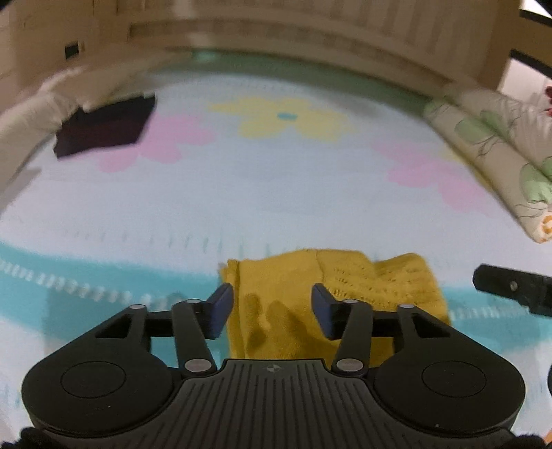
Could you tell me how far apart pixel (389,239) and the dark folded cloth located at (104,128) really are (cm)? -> Around 53 cm.
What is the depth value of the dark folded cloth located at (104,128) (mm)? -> Close to 393 mm.
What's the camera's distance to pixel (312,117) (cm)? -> Maybe 56 cm.
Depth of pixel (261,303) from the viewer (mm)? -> Roughly 214 mm from the viewpoint.
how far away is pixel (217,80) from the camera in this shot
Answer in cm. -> Looks like 67 cm.
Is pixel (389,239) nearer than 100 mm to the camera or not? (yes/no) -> no
